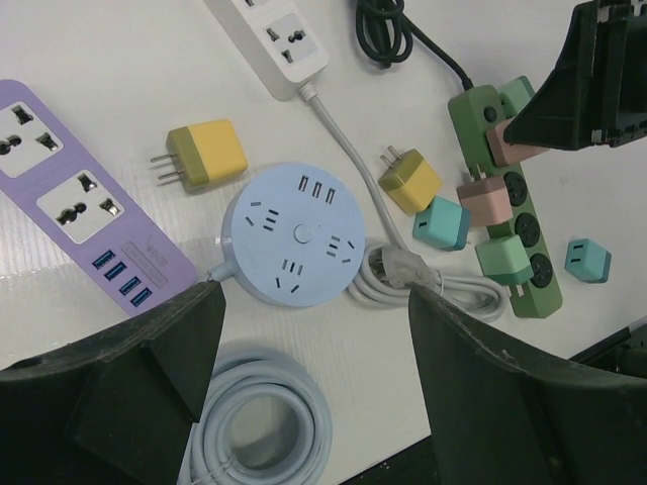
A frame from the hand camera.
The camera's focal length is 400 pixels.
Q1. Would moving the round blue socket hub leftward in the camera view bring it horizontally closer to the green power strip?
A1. no

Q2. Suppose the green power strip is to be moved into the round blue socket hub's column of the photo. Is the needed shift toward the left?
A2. yes

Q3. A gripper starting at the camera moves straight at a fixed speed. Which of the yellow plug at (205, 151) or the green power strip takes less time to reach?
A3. the yellow plug

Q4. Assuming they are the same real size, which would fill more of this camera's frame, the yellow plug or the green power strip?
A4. the yellow plug

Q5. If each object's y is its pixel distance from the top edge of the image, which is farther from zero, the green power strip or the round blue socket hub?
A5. the round blue socket hub

